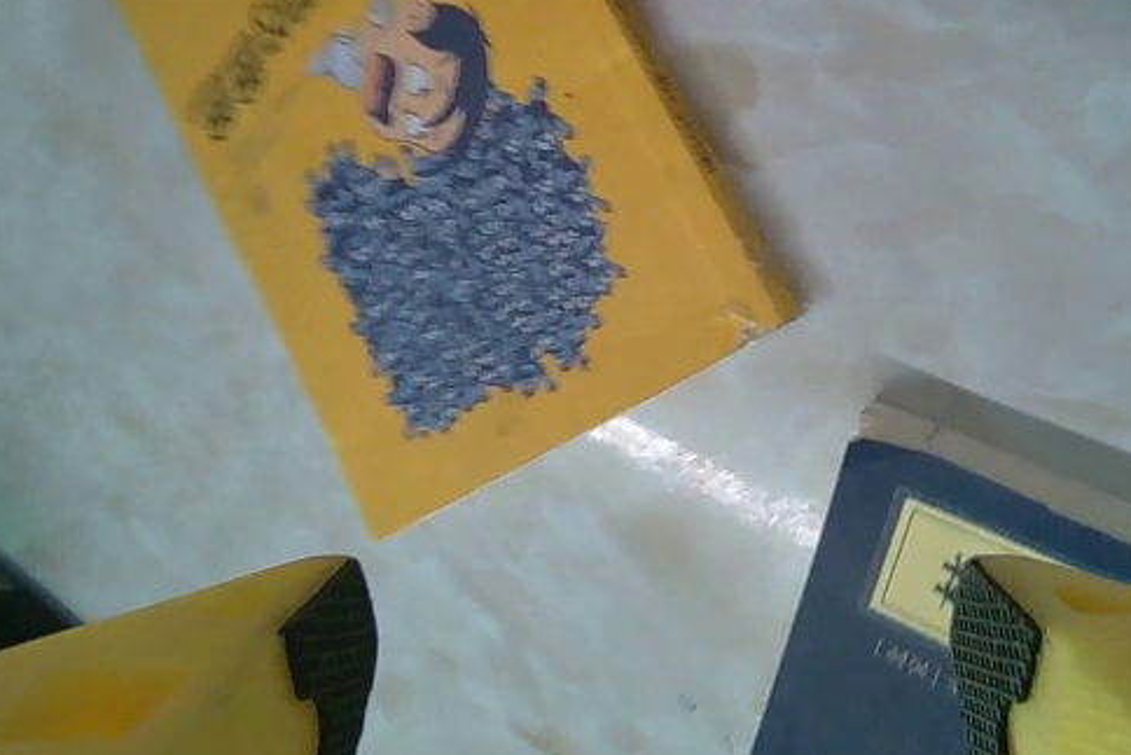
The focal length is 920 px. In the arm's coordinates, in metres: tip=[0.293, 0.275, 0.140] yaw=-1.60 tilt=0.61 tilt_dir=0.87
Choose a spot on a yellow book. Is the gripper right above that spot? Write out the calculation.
Yellow book: pixel (473, 176)
Spot straight below the gripper: (933, 371)
Offset right in the picture ≈ -0.113 m
Offset up in the picture ≈ 0.043 m
Picture right, in the arm's axes = (cos(yaw), sin(yaw)) = (cos(-1.60), sin(-1.60)) = (-0.029, -1.000)
Picture up, in the arm's axes = (-sin(yaw), cos(yaw)) = (1.000, -0.029)
Move = offset right × picture right + offset up × picture up = -0.113 × (-0.029, -1.000) + 0.043 × (1.000, -0.029) = (0.046, 0.112) m
Goal = tip + move = (0.293, 0.275) + (0.046, 0.112) = (0.339, 0.387) m
Distance to move = √(0.046² + 0.112²) = 0.121 m
Lined up (within 0.02 m)? 0.121 ≥ 0.02, so no
